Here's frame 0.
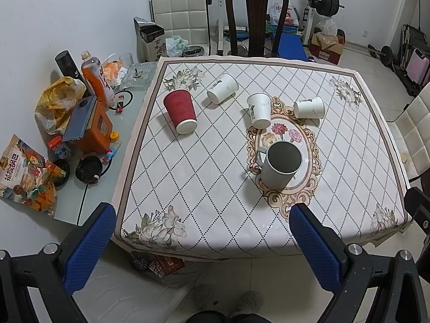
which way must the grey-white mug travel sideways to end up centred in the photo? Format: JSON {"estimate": "left"}
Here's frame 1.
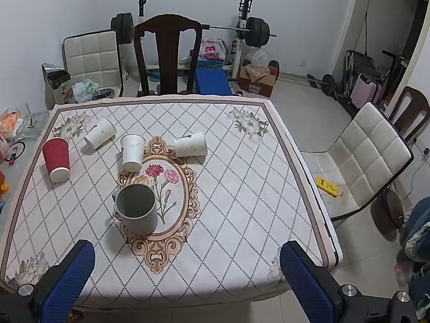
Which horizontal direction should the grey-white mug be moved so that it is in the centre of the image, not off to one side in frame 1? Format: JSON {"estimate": "right"}
